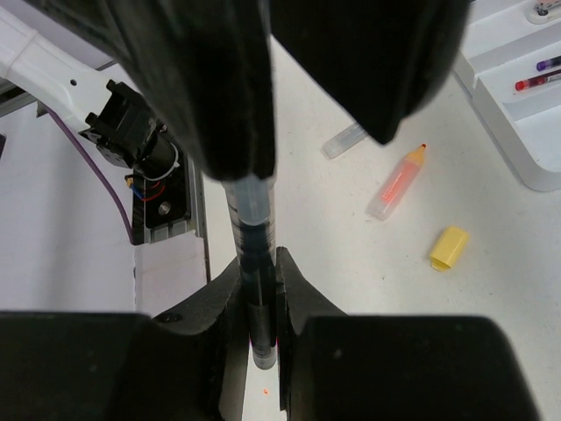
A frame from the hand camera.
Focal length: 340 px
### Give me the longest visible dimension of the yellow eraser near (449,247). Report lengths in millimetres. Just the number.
46

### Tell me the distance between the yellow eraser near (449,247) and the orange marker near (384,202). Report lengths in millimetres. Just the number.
82

